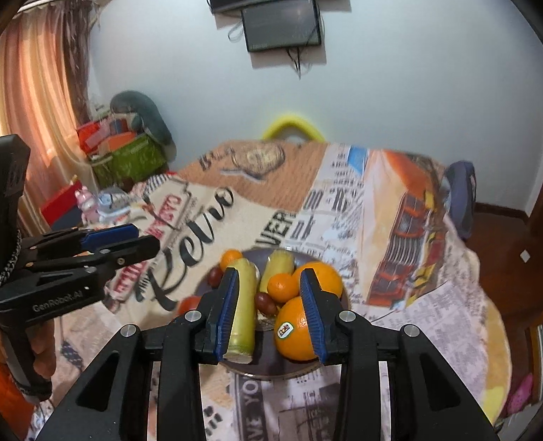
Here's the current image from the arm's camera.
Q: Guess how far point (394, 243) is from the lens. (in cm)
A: around 30.3 centimeters
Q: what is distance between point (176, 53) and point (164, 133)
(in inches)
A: around 22.8 inches
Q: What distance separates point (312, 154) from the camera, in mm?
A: around 524 millimeters
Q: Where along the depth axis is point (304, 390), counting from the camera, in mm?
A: around 172 millimeters
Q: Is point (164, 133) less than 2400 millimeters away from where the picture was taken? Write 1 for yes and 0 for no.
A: 1
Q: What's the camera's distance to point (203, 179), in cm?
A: around 48.7 centimeters
